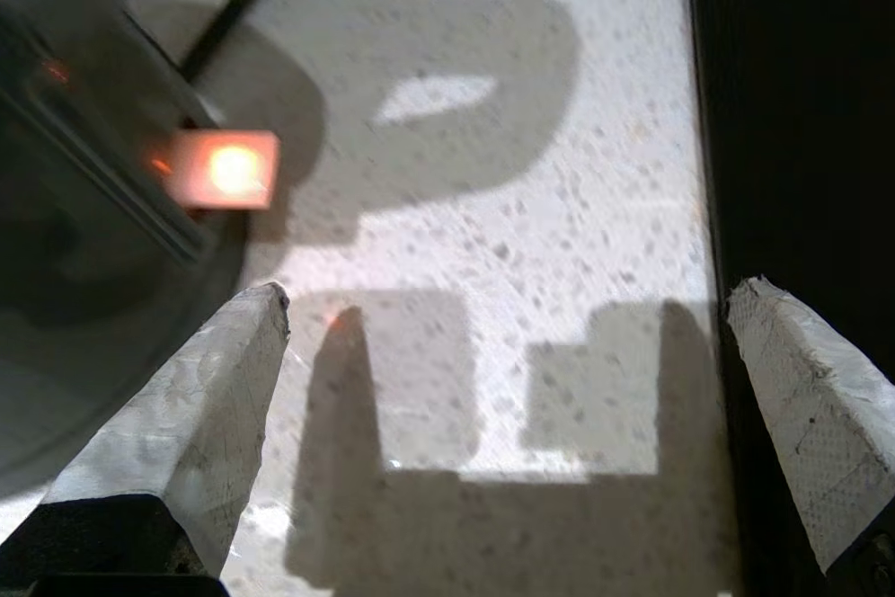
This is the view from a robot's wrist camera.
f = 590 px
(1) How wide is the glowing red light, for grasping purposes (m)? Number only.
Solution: 0.023
